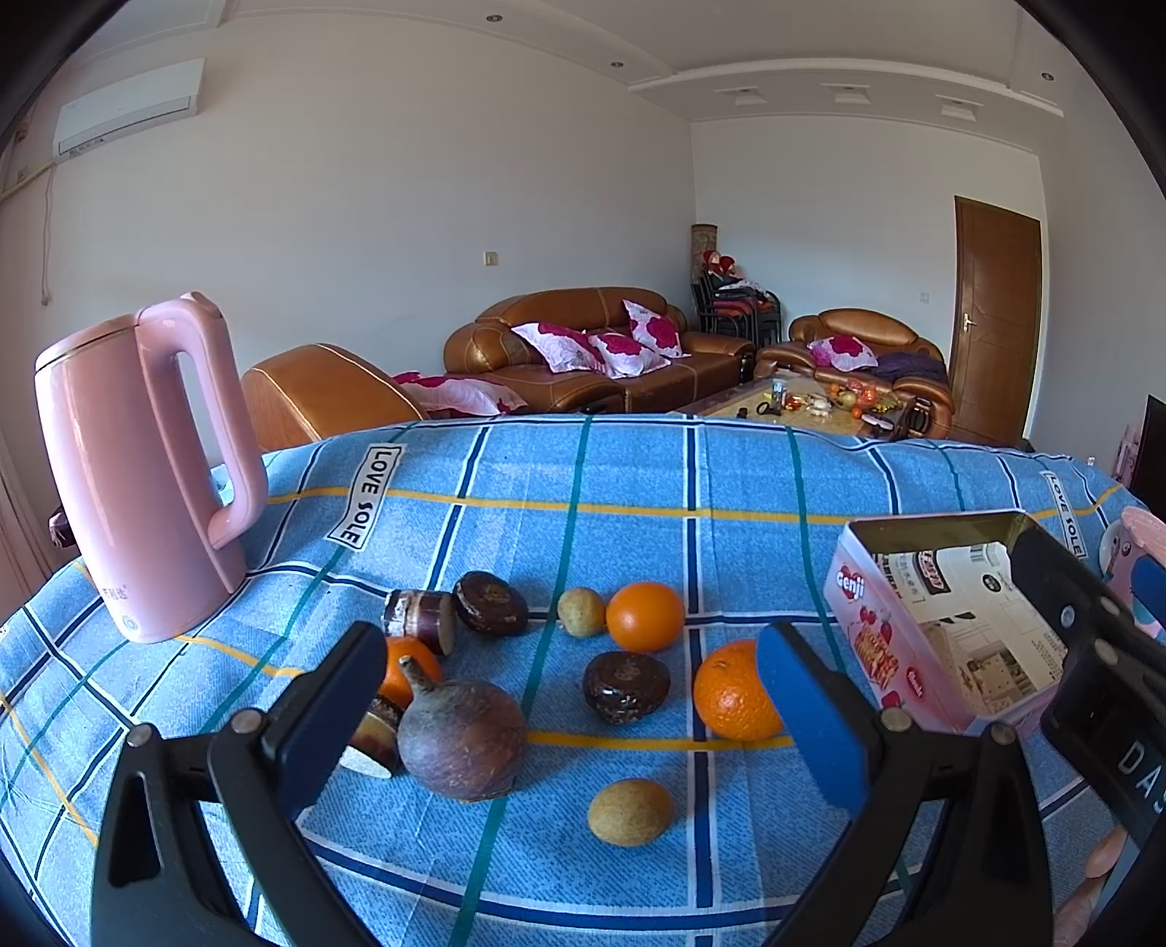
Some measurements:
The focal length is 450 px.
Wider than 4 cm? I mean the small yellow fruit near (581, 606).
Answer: No.
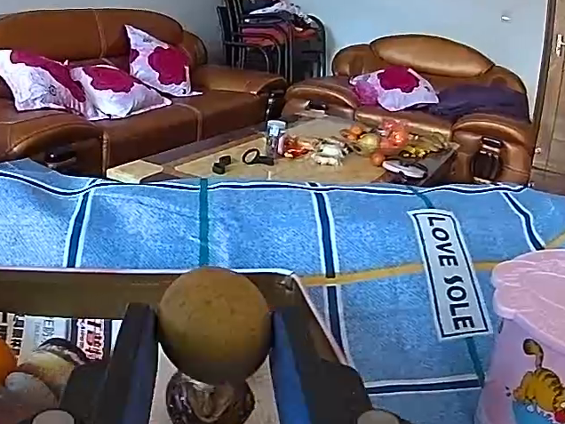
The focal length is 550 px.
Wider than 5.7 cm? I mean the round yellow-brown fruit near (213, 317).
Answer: No.
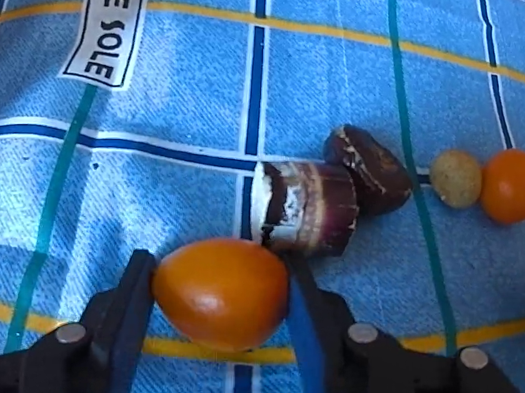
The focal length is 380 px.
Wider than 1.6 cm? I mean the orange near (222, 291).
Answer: Yes.
